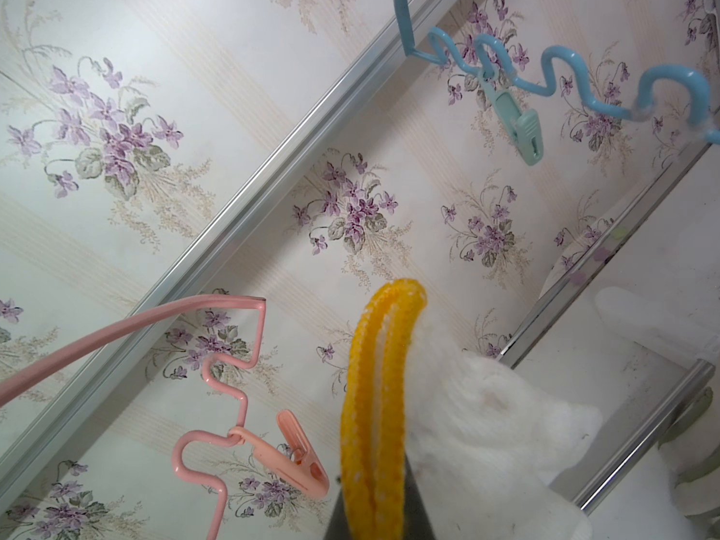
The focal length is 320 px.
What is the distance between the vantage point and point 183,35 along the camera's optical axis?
296mm

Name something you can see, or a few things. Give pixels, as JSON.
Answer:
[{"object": "teal clip", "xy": [524, 130]}, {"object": "white knit glove", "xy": [479, 436]}]

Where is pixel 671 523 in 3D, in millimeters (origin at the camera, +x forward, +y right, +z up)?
(251, 258, -196)

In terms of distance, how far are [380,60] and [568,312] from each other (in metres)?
0.377

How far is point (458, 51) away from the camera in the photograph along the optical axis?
0.358m

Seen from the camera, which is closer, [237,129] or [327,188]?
[237,129]

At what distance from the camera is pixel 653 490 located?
10.63 inches

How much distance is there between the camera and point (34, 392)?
1.064 feet

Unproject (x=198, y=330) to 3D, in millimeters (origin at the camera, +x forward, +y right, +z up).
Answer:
(365, -174, -62)

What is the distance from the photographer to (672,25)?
412mm

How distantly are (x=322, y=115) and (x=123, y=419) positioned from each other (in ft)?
1.168

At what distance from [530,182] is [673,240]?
184mm

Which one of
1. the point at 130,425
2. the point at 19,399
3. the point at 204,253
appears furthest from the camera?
the point at 130,425

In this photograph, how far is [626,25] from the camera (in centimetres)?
39.8

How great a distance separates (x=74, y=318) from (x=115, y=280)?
0.163 ft

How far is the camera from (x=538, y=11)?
1.205ft

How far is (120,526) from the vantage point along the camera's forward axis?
1.279 feet
